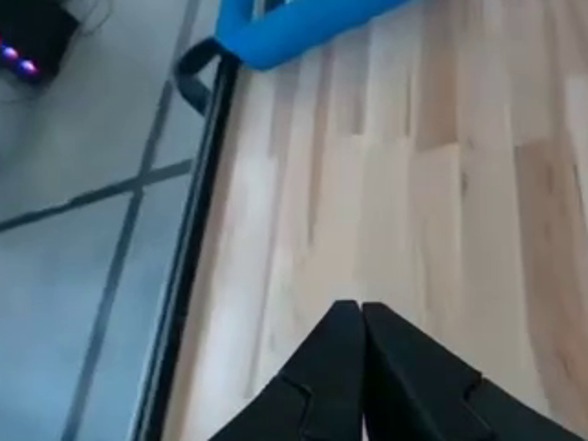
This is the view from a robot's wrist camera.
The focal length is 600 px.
For my depth test, please say which of the point at (x=535, y=52) and the point at (x=85, y=149) is the farther object.

The point at (x=85, y=149).

For my depth test, please say which of the point at (x=160, y=332) and the point at (x=510, y=114) is the farther object.

The point at (x=160, y=332).

For my depth test, please say which of the point at (x=99, y=169) and the point at (x=325, y=66) is the farther object.

The point at (x=99, y=169).

How far does the point at (x=438, y=293) lie from the point of view of this shot, in inches?

Around 17.4 in.

Tell me the distance between the point at (x=535, y=52) and the point at (x=160, y=332). Measure in inches.

Around 16.7 in.

If you stretched a string from the point at (x=510, y=114) straight to the point at (x=85, y=149), how long would it be, in inches?

Around 106.8 in.

